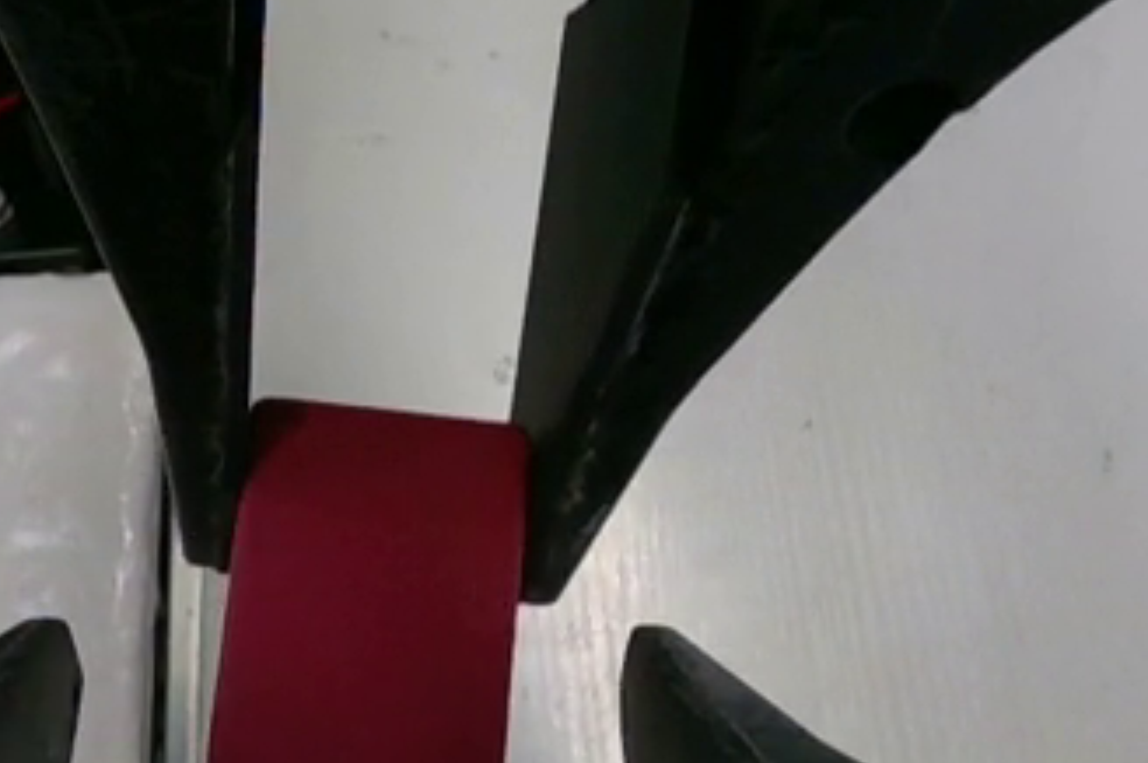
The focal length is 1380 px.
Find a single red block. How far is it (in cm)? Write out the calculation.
Pixel: (365, 603)
Edges: (230, 596), (516, 625)
Span in pixels = sqrt((516 - 230)^2 + (625 - 596)^2) = 287 px
Actual span ≈ 2.9 cm
Depth = focal length * actual span / span in pixels = 1380 * 2.9 / 287 = 13.9 cm
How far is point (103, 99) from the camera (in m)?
0.100
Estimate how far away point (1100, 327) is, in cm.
37.7
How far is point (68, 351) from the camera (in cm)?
39.2
